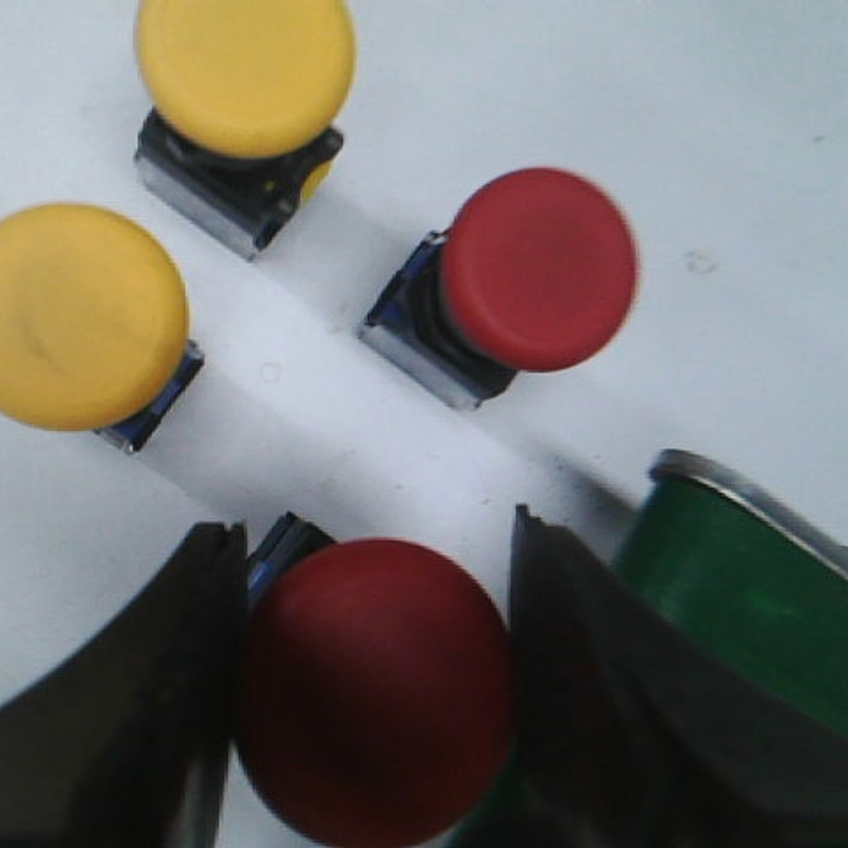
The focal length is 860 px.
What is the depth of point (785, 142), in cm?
26.2
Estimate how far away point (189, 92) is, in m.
0.150
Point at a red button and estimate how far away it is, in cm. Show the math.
Pixel: (539, 251)
Opposite edges: (539, 168), (539, 370)
Span in the image = 370 − 168 = 202 px
Actual span ≈ 3.8 cm
Depth = focal length × actual span ÷ span in the image = 860 × 3.8 ÷ 202 = 16.2 cm
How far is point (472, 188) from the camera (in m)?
0.241
